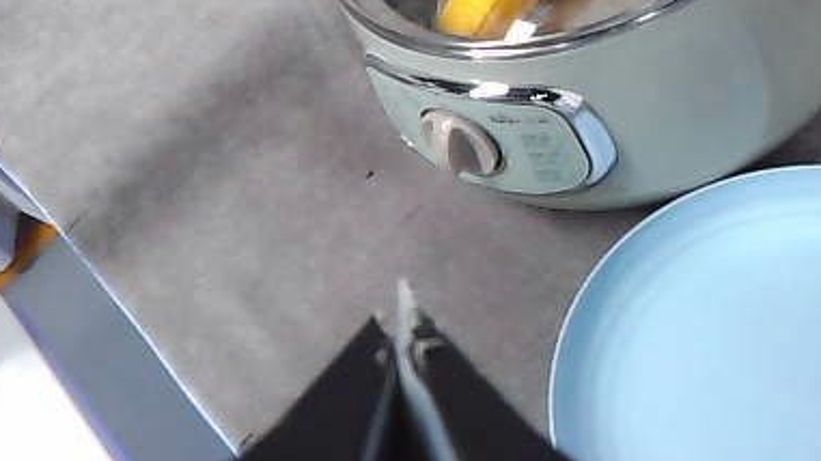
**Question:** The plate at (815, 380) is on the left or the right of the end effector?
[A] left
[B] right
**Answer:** [B]

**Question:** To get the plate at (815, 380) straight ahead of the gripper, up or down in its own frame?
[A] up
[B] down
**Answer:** [B]

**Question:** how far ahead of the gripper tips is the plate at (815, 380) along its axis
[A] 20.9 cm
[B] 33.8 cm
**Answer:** [A]

